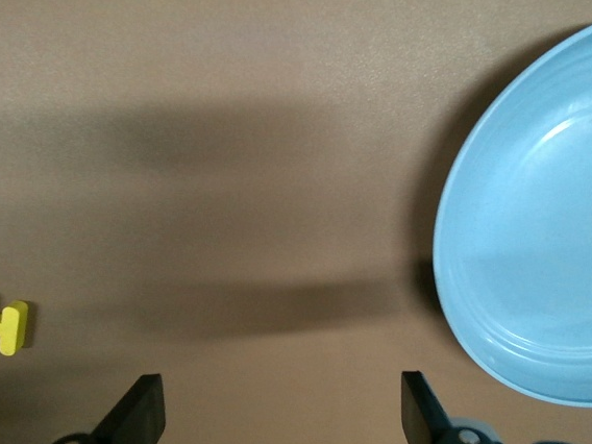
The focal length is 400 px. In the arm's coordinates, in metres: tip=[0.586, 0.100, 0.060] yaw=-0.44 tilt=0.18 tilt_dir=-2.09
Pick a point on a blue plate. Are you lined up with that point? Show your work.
Blue plate: at (538, 228)
Where the gripper would land: (290, 303)
Offset right in the picture ≈ 0.131 m
Offset up in the picture ≈ 0.044 m
Picture right, in the arm's axes = (cos(yaw), sin(yaw)) = (cos(-0.44), sin(-0.44)) = (0.905, -0.426)
Picture up, in the arm's axes = (-sin(yaw), cos(yaw)) = (0.426, 0.905)
Move = offset right * picture right + offset up * picture up = 0.131 * (0.905, -0.426) + 0.044 * (0.426, 0.905) = (0.137, -0.016) m
New position = tip + move = (0.586, 0.100) + (0.137, -0.016) = (0.723, 0.084) m
Length of the move = sqrt(0.137^2 + (-0.016)^2) = 0.138 m
Lined up (within 0.02 m)? 0.138 >= 0.02, so no
